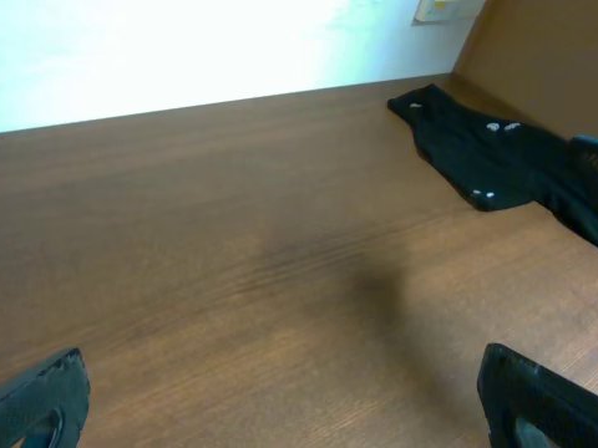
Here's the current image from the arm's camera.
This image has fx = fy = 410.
The camera is separated from pixel x=477, y=242 by twenty-four inches.
Taking pixel x=21, y=420 as the reference, pixel x=410, y=416 is farther away by thirteen inches.
Pixel x=308, y=285 appears at a camera distance of nineteen inches.
